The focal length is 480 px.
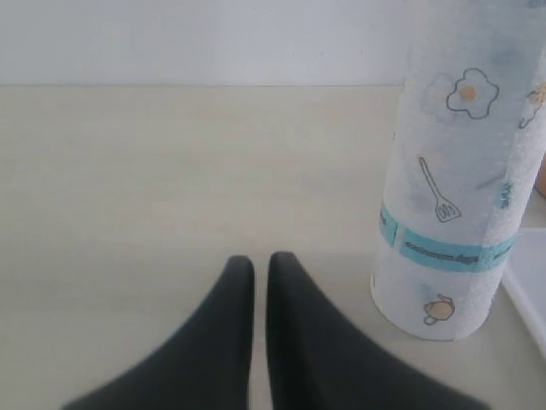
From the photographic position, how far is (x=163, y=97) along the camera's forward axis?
2.074 ft

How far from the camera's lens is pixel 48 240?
1.305 ft

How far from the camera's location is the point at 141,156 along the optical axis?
509 millimetres

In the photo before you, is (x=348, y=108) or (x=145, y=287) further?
(x=348, y=108)

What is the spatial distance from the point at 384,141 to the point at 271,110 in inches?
5.89

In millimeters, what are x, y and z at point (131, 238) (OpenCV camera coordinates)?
(-117, 28, 401)

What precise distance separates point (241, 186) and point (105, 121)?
0.22 m

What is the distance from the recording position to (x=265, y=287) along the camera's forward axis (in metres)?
0.12

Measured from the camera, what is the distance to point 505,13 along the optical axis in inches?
8.38

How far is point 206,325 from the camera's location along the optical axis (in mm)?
83

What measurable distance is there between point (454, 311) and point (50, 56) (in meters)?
0.59

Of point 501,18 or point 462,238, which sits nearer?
point 501,18

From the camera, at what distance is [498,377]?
301 mm

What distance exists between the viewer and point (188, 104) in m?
0.61

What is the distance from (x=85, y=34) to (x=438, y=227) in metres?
0.54

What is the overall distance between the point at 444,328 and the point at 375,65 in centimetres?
42.8

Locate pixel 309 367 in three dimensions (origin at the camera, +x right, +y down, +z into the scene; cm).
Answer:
(0.5, 2.2, 6.9)

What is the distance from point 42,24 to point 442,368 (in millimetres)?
603

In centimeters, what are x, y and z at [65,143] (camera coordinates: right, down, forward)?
(-22.8, -6.7, 53.0)

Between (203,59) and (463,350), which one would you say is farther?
(203,59)

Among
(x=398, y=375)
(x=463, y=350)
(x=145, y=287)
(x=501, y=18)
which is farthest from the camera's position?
(x=145, y=287)

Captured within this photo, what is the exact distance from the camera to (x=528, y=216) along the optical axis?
1.405 ft

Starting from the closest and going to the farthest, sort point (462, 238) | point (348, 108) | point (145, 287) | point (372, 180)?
point (462, 238), point (145, 287), point (372, 180), point (348, 108)
